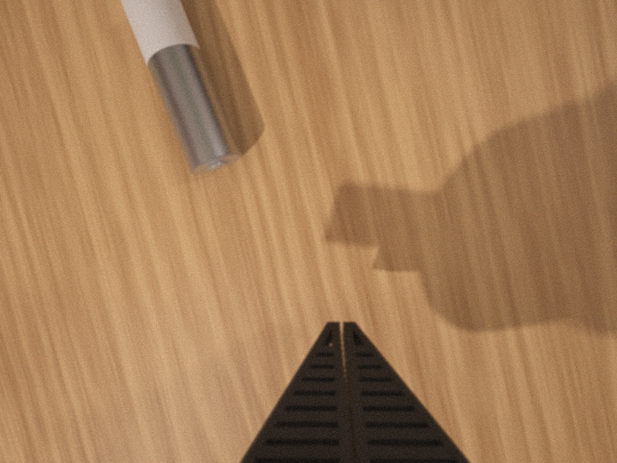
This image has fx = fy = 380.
Is the battery @ (183, 83) nearer than 30cm to the camera or not?
1) No
2) Yes
2
Tell me how far it is between the battery @ (183, 83) and point (250, 249).
1) 4.8cm
2) 9.9cm
3) 6.9cm
3
How far is point (342, 277) from me, looking through this camera?
1) 6.7cm
2) 10.2cm
3) 4.4cm
4) 15.6cm
4
How far back from the lens is point (501, 228)?
1) 14.5cm
2) 28.2cm
1
is point (250, 249) closer than 7cm to the camera
1) Yes
2) No
2
Distance between point (218, 107) and point (501, 228) please
1) 11.7cm
2) 7.0cm
1
Checking: how far is point (420, 219) from my camera right now?
1) 15.0cm
2) 9.5cm
3) 23.6cm
4) 37.2cm
1
Work out how far point (273, 97) is from the camera's viewpoint.
1) 8.5cm
2) 15.4cm
2
